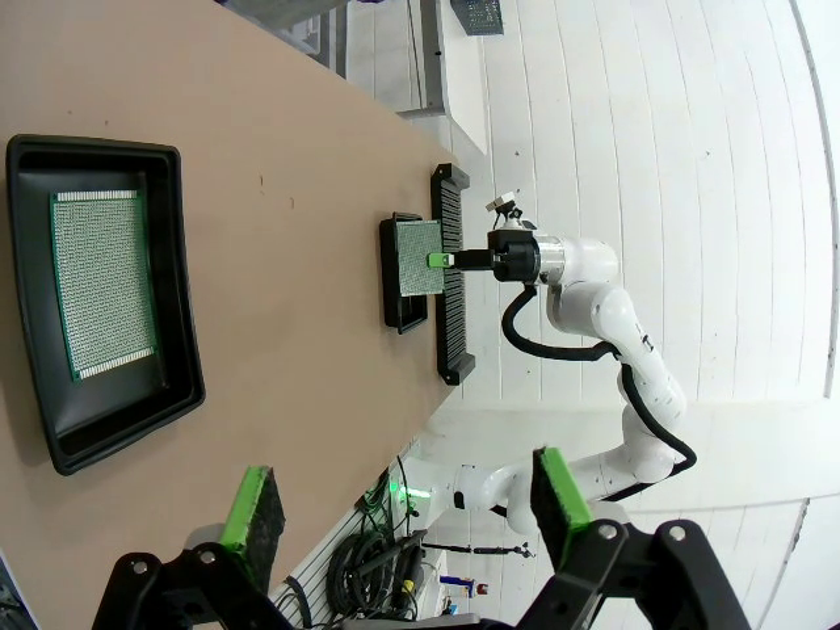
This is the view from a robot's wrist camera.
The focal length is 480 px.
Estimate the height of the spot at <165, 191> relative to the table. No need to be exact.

About 1in

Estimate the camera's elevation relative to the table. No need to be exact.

About 11in

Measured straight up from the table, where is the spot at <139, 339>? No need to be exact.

About 0in

